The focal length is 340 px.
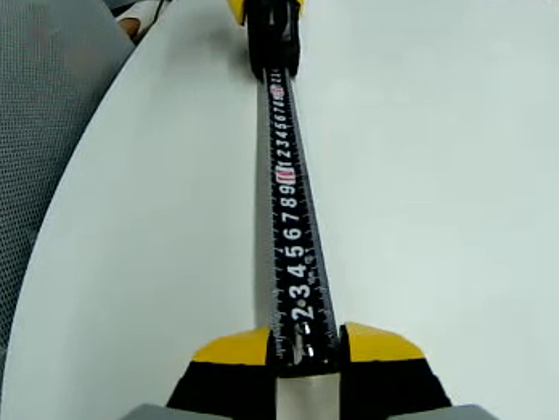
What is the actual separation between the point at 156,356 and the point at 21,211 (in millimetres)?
179

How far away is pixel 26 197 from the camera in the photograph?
0.746 feet

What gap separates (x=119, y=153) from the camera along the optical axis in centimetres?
24.5

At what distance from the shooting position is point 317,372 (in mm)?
110

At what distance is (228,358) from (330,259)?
3.78 inches

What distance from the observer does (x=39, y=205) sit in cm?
24.1

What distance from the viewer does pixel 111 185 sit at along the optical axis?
0.224 m

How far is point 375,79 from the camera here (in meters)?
0.281

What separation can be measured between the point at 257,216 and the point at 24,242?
20.0 centimetres

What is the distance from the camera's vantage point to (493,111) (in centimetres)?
24.2

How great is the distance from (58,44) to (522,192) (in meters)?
0.430

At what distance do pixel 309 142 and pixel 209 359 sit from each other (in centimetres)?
17.6

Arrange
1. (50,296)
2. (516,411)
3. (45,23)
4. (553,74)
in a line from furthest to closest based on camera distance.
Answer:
(553,74) > (45,23) > (50,296) > (516,411)

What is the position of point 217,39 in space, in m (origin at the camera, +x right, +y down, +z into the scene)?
(-0.078, -0.201, 0.367)

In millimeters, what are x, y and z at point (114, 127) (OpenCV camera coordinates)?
(-147, -68, 269)

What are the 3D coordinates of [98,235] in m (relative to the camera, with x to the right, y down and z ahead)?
(-0.116, 0.019, 0.197)

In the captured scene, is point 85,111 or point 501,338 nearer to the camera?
point 501,338

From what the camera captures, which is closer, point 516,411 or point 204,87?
point 516,411

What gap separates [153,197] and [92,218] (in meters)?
0.047

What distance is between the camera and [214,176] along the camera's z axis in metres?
0.221

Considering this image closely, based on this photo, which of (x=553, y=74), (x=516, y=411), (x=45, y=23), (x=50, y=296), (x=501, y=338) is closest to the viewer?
(x=516, y=411)

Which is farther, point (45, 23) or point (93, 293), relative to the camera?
point (45, 23)

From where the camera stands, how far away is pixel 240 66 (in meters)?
0.314
